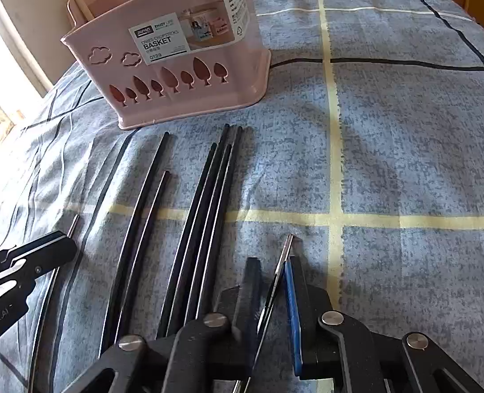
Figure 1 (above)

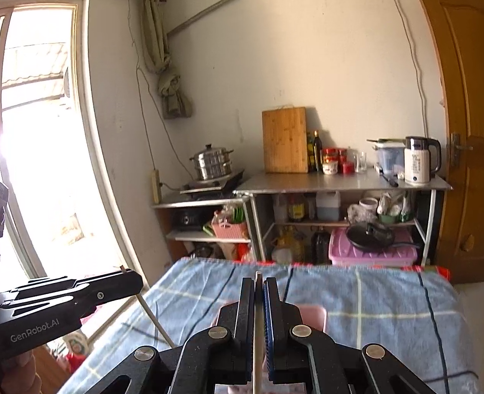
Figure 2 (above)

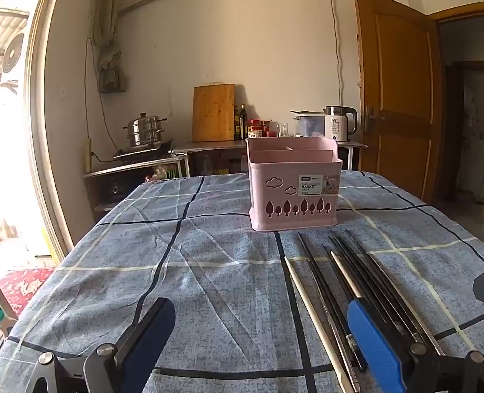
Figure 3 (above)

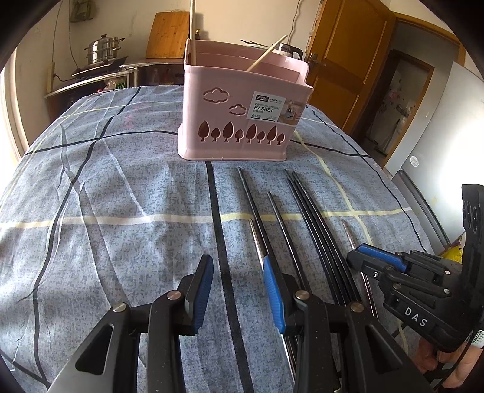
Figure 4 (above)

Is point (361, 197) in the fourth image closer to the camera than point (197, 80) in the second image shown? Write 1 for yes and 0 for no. 1
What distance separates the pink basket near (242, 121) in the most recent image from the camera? 19.0 centimetres
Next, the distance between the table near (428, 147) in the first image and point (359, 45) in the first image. 13.9 centimetres
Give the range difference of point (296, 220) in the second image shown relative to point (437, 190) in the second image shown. 63.8 centimetres
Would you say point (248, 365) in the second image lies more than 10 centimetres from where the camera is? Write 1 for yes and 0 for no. 0
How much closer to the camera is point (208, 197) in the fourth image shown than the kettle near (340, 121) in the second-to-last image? 111.8 centimetres
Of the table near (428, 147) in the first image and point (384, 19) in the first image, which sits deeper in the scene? point (384, 19) in the first image
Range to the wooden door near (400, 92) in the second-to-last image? 128.7 centimetres
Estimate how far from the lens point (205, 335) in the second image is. 7.1 centimetres
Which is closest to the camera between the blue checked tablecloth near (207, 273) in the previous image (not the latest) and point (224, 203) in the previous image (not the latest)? the blue checked tablecloth near (207, 273) in the previous image (not the latest)
